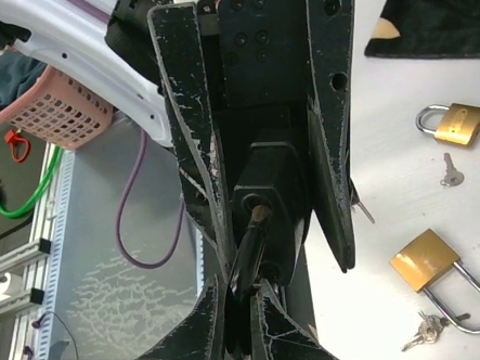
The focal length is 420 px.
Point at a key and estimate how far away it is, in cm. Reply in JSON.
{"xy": [454, 177], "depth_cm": 47.0}
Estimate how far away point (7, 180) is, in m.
1.111
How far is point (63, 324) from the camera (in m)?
0.753
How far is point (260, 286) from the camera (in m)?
0.131
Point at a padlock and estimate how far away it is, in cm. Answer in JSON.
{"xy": [427, 257], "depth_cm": 44.1}
